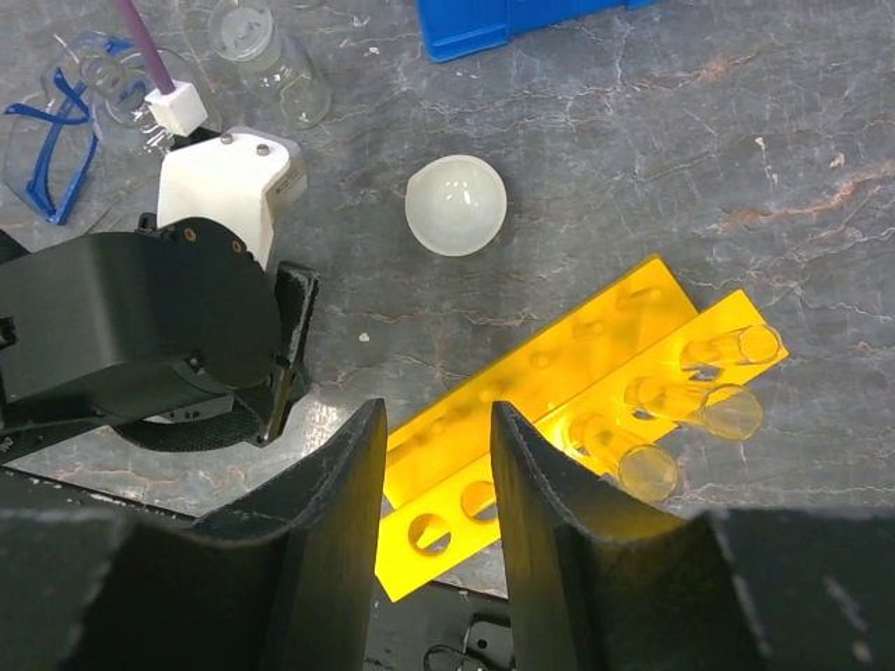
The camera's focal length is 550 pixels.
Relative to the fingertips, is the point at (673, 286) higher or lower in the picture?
Higher

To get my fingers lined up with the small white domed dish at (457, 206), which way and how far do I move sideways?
Right: 1.2 centimeters

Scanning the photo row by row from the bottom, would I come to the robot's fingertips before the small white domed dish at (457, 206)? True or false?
True

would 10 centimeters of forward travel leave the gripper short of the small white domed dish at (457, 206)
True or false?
True

